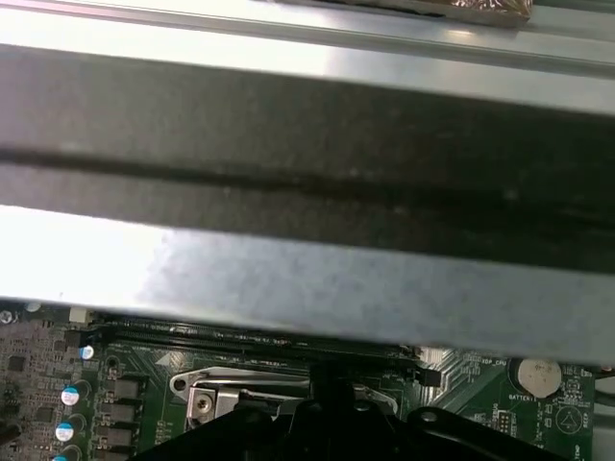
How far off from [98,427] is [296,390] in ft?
0.295

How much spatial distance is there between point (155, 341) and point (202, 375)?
1.04 inches

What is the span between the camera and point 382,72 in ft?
0.693

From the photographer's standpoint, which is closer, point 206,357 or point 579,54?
point 206,357

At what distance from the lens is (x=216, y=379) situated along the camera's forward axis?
0.169 metres

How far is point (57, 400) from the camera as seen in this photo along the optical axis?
0.556 ft

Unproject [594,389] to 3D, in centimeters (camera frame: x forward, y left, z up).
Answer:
(17.5, -13.4, -7.2)

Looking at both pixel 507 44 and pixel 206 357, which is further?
pixel 507 44

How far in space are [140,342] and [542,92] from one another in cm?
24.8

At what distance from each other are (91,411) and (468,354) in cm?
17.2

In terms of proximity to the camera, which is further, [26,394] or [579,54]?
[579,54]

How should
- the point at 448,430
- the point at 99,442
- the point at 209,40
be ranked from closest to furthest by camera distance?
the point at 448,430 → the point at 99,442 → the point at 209,40

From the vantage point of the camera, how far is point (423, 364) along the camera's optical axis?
16.2cm

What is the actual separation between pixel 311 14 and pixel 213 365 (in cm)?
19.2

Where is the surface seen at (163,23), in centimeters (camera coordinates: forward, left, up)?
(21.0, 7.9, 11.8)

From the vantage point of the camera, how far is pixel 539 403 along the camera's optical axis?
174 mm

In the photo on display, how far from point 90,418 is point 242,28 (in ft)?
0.692

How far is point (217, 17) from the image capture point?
21.1 cm

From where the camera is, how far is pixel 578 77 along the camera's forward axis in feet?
0.701

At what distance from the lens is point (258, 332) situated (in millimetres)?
170

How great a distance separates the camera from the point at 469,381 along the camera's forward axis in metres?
0.174

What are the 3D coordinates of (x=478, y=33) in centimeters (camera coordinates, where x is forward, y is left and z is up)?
(21.4, -9.8, 11.4)

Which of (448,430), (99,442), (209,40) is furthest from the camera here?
(209,40)
